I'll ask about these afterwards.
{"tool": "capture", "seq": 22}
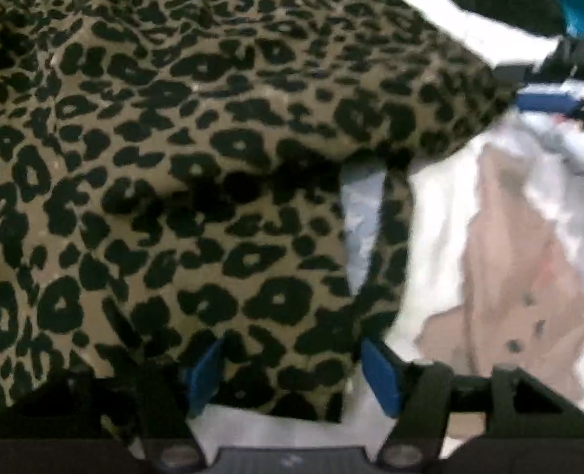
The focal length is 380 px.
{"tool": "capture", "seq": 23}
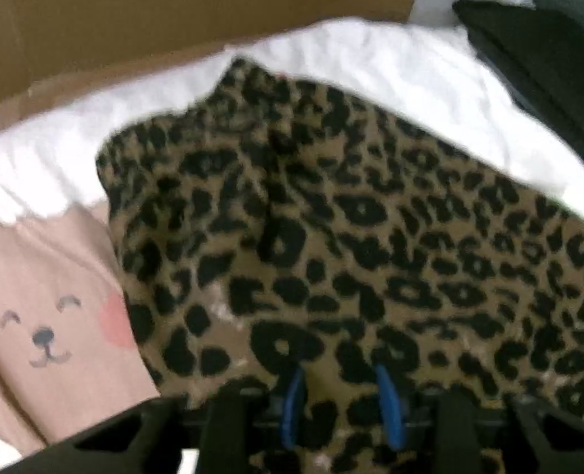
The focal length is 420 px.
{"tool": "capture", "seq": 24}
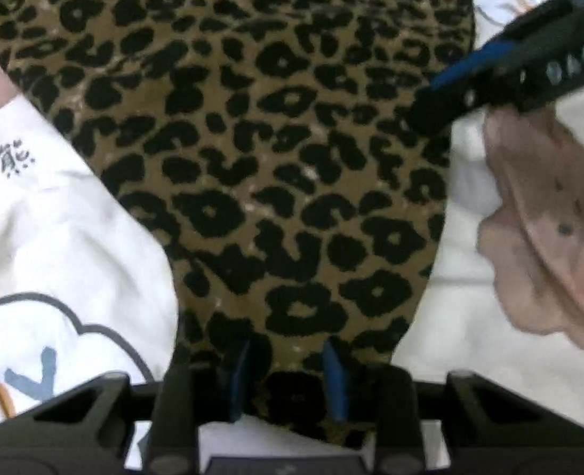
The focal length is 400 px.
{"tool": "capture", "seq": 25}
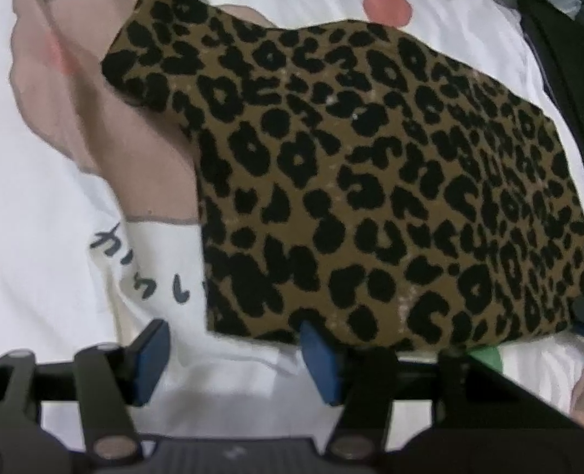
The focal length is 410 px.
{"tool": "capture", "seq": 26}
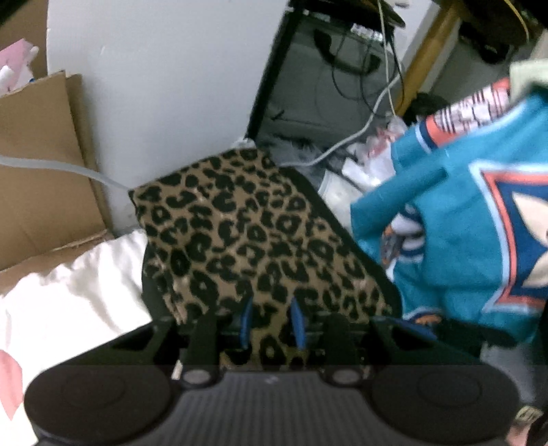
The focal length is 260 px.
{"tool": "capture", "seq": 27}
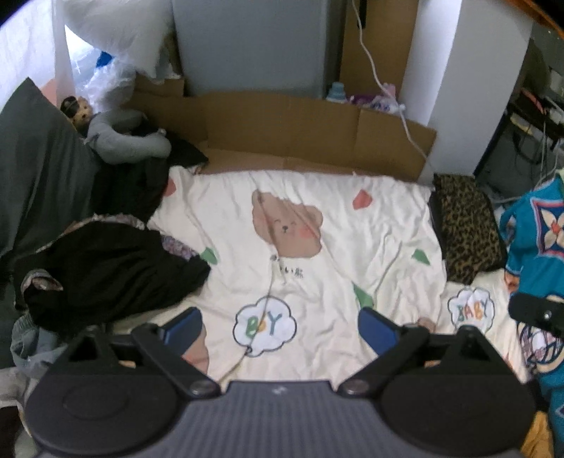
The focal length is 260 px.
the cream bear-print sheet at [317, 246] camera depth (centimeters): 61.9
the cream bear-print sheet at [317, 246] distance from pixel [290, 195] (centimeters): 17.4
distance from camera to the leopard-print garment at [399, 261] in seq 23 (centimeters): 21.4
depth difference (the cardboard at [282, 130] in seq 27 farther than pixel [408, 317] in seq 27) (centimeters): 21.9
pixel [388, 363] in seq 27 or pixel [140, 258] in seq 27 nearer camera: pixel [388, 363] in seq 27
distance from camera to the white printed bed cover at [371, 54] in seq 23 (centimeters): 33.6
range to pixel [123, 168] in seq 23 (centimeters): 21.7
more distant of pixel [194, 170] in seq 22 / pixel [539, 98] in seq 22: pixel [539, 98] in seq 22
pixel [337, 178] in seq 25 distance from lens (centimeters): 20.2
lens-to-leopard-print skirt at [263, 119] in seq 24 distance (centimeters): 17.8
